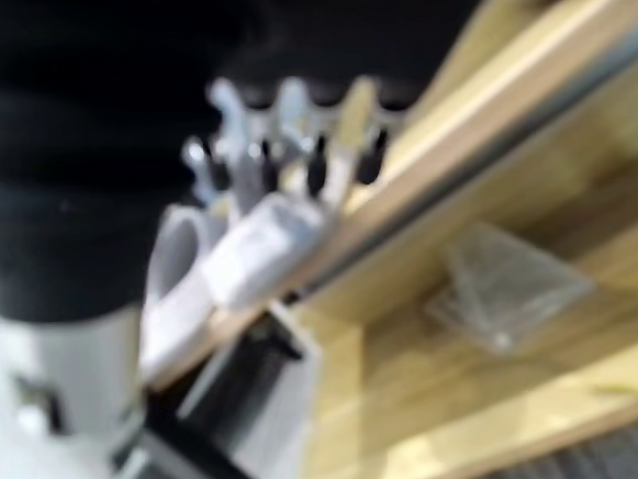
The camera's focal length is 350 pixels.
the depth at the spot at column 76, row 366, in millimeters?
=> 77
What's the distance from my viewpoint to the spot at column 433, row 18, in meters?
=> 0.068
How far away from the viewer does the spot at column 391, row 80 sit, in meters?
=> 0.081
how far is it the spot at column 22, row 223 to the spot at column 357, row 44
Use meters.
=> 0.068
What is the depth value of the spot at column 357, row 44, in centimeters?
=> 7.0
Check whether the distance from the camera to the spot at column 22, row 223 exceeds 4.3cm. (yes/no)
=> yes
